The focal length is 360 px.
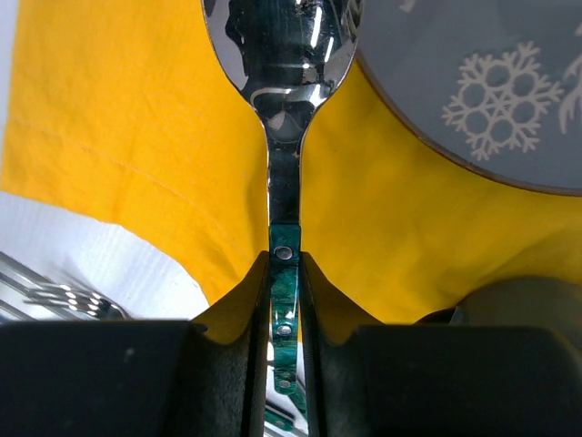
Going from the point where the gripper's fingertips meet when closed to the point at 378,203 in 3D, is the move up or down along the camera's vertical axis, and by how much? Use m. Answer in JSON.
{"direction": "up", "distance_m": 0.026}

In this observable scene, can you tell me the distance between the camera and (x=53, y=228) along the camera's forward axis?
23.1cm

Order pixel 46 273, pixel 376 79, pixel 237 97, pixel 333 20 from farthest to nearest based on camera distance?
pixel 46 273 > pixel 237 97 > pixel 376 79 > pixel 333 20

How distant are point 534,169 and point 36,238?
287mm

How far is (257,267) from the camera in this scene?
0.423 ft

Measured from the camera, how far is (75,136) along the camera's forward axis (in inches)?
7.15

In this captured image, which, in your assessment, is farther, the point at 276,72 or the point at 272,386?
the point at 272,386

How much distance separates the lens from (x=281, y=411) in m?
0.274

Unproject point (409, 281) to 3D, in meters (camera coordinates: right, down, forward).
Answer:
(0.064, 0.033, 0.193)

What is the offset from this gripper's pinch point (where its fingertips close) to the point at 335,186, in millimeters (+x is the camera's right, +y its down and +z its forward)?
(25, -35, 27)

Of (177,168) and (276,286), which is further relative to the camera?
(177,168)

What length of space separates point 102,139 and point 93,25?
52mm

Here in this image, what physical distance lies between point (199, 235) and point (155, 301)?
0.075 m

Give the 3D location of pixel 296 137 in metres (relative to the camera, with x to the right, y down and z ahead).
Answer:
(0.001, -0.027, 0.117)

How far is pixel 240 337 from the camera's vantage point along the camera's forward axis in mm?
67

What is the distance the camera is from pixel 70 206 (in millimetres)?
203

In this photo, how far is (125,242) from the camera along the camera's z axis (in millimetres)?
224

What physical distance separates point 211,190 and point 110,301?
0.129 metres

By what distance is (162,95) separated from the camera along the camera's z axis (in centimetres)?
17.0

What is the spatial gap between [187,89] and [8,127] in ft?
0.308

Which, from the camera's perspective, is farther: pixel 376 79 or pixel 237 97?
pixel 237 97

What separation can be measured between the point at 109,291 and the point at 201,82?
0.542 ft

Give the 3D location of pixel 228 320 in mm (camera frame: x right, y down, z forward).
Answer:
(-15, 23, 82)

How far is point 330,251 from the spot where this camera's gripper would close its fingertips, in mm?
51

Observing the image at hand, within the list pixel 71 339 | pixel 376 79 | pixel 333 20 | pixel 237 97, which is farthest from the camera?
pixel 237 97

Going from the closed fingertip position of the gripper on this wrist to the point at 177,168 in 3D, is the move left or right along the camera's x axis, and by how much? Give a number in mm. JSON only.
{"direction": "left", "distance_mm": 56}

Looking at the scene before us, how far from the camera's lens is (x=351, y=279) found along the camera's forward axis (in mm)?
200
